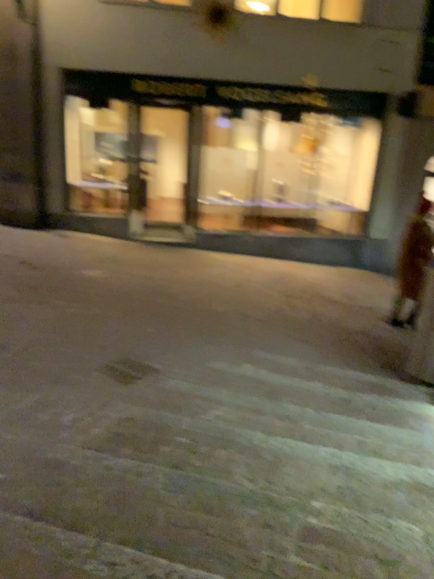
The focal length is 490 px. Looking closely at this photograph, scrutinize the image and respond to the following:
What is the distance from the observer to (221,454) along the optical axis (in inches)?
105

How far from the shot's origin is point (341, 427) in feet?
10.7

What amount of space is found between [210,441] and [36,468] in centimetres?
96

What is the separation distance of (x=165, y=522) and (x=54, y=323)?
2.88 m

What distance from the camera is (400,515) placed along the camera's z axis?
2.23 m

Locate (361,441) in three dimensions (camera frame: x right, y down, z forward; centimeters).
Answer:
(92, 99, 306)

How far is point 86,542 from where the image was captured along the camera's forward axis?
186 centimetres

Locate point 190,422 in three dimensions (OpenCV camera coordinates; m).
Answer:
(-0.17, 0.88, 3.06)

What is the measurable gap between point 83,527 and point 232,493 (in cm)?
70

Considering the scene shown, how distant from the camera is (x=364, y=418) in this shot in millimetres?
3486

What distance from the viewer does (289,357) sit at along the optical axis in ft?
15.8

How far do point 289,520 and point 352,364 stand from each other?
2.99 meters

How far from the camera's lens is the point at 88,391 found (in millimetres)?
3365

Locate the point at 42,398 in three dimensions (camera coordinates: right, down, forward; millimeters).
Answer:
(-1129, 749, 3166)

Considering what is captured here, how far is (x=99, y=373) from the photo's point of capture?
3715 mm

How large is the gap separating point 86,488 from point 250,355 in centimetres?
265

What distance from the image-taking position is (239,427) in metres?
3.06
